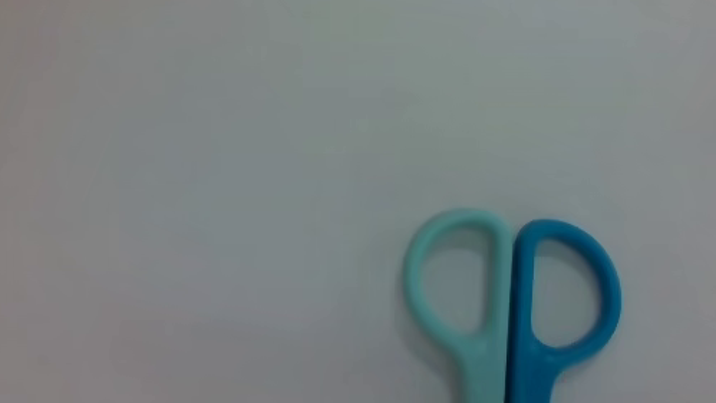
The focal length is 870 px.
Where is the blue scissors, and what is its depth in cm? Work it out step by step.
Location: (508, 369)
Opposite edges: (418, 324), (616, 324)
Size in pixels = 616 − 418 = 198 px
Actual size ≈ 4.7 cm
Depth = focal length × actual size ÷ size in pixels = 870 × 4.7 ÷ 198 = 20.7 cm
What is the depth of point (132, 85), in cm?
23.7
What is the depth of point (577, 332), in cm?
21.6
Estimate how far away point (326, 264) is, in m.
0.222
